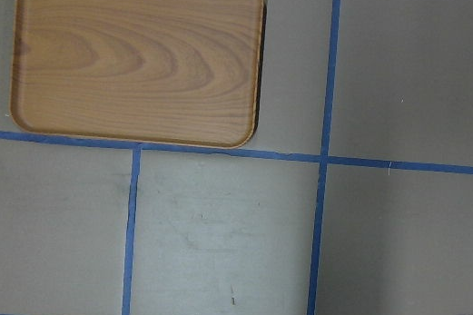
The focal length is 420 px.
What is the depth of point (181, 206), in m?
0.545
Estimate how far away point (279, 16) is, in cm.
53.8
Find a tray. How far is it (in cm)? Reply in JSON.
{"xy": [132, 52], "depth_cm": 53.3}
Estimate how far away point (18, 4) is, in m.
0.526
